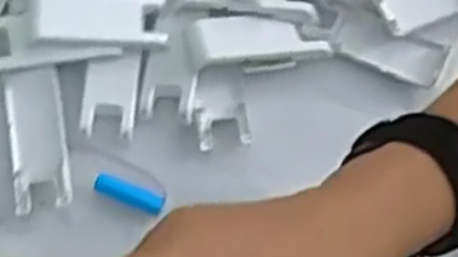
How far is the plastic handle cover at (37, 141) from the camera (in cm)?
62.8
